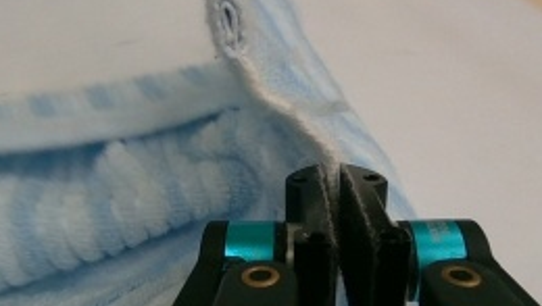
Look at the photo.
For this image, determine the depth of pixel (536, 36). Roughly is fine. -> 24 centimeters.
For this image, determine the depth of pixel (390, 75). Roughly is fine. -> 21 centimeters.
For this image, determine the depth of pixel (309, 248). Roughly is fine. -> 8 centimeters.
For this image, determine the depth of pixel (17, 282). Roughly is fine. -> 13 centimeters.
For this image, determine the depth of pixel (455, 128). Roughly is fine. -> 19 centimeters.
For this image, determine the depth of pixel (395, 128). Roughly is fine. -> 19 centimeters.
